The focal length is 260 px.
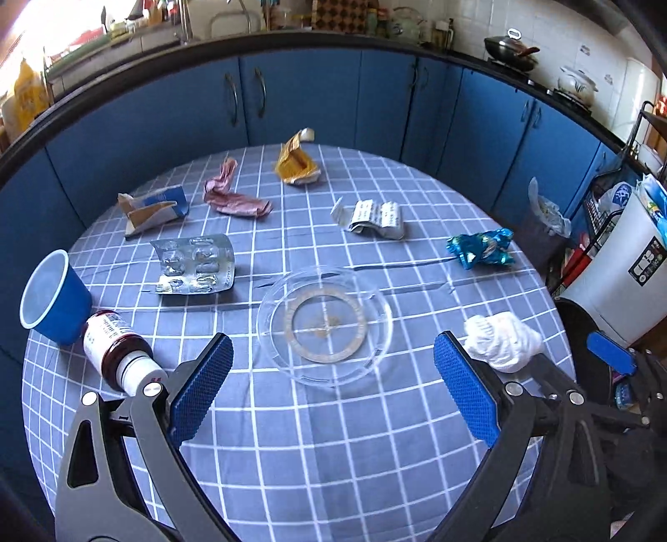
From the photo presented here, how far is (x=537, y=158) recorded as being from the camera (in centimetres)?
84.9

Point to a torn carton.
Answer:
(152,208)

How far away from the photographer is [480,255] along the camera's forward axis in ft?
0.645

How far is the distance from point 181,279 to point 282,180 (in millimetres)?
159

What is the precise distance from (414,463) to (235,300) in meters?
0.170

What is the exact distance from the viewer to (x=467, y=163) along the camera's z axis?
1.155 meters

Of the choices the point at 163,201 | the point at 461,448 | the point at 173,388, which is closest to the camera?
the point at 173,388

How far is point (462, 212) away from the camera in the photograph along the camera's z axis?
266mm

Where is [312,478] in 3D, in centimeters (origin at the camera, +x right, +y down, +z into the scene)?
(-1.2, 12.1, 11.2)

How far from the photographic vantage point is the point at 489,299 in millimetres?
194

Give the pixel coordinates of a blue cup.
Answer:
(52, 298)

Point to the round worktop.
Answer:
[333,458]

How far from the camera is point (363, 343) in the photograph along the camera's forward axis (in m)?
0.169

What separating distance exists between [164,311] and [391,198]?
0.249 metres

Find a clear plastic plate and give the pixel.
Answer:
(325, 323)

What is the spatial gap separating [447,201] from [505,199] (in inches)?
46.39

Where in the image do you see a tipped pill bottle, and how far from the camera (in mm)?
(121,350), 112 mm

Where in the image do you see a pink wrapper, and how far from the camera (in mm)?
(234, 195), 255 mm

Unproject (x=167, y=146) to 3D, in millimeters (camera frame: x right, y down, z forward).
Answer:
(-288, -214, 345)

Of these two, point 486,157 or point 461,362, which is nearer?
point 461,362

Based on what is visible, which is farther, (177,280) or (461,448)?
(177,280)

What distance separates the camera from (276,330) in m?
0.172

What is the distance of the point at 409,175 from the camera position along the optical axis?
1.002ft
